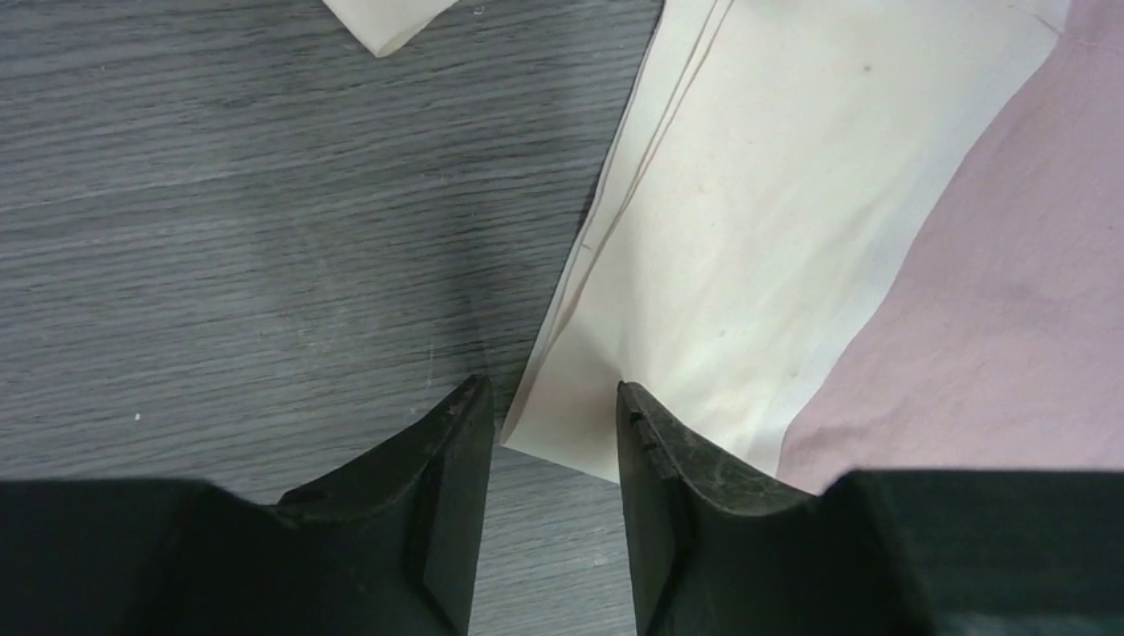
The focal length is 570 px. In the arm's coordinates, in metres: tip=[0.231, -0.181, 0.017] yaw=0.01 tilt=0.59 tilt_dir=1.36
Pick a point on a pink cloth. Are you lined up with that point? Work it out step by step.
Pink cloth: at (977, 376)
Where the gripper would land: (549, 383)
Gap right in the picture: about 0.129 m
Gap up in the picture: about -0.005 m
Picture right, in the arm's axes = (cos(yaw), sin(yaw)) = (cos(0.01), sin(0.01)) = (1.000, 0.010)
Picture up, in the arm's axes = (-sin(yaw), cos(yaw)) = (-0.010, 1.000)
Move = gap right * picture right + gap up * picture up = 0.129 * (1.000, 0.010) + (-0.005) * (-0.010, 1.000) = (0.129, -0.004) m
Target = tip + move = (0.231, -0.181) + (0.129, -0.004) = (0.360, -0.185) m
Distance to move = sqrt(0.129^2 + (-0.004)^2) = 0.129 m
Lined up (within 0.02 m)? 0.129 >= 0.02, so no
